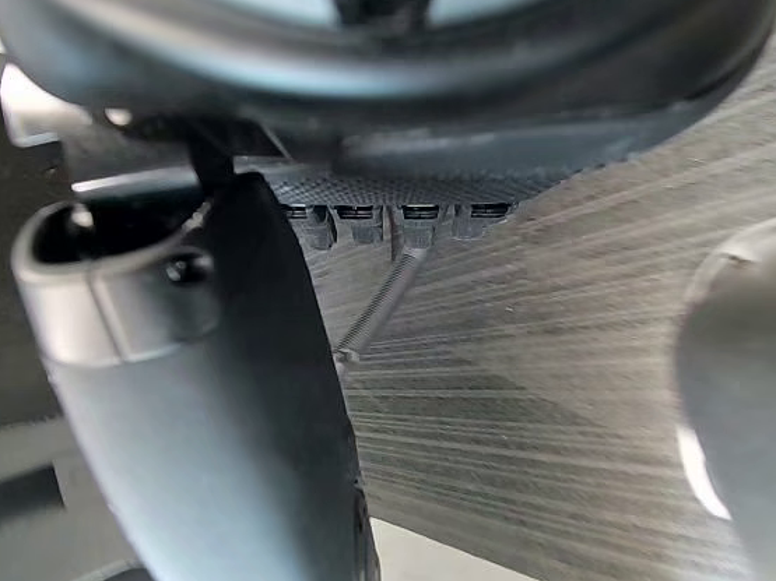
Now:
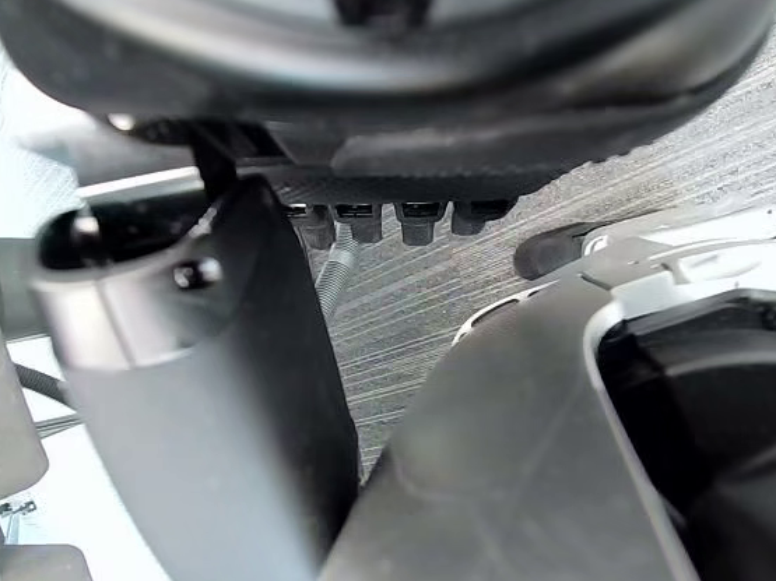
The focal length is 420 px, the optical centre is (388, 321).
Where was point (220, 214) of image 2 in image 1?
on the gripper
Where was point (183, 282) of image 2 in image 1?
moved
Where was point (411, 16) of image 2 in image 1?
on the gripper
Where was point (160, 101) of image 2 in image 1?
on the gripper
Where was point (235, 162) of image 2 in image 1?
on the gripper
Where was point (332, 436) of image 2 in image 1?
on the gripper
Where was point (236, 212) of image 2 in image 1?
on the gripper
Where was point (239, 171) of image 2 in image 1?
on the gripper
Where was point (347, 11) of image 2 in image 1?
on the gripper
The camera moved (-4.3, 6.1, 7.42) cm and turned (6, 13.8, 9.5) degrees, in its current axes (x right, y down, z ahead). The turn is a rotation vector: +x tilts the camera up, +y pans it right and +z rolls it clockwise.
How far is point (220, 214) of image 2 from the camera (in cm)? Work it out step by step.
In image 1: it moves with the camera, so can't triangulate
Estimated depth ~ 5.3 cm
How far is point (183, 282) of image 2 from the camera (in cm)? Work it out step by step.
In image 1: it moved, so can't triangulate
Estimated depth ~ 4.7 cm
